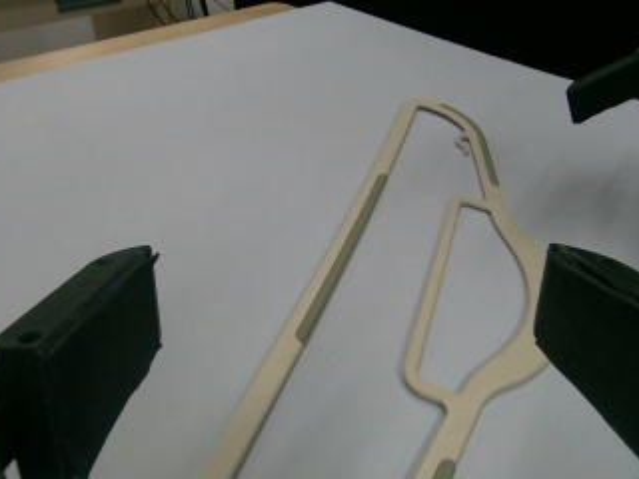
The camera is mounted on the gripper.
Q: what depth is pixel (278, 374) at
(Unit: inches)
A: 7.3 in.
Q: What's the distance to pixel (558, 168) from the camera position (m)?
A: 0.336 m.
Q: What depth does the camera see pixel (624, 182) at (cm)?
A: 32.9 cm.
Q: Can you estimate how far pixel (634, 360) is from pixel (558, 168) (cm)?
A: 30.4 cm.
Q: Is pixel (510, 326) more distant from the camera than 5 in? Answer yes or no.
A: Yes.
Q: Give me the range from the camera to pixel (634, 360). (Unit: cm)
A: 7.2 cm.
